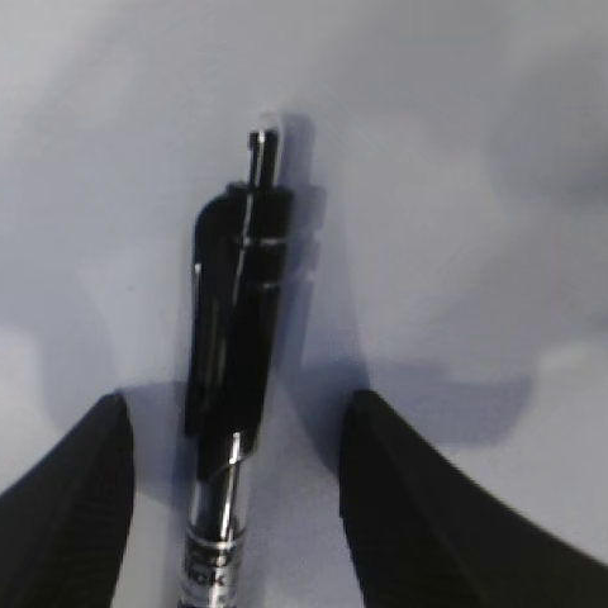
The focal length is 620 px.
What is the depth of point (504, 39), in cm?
9.9
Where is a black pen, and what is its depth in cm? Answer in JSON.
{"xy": [241, 228], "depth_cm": 10.0}
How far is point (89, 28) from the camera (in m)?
0.101
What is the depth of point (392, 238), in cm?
10.9
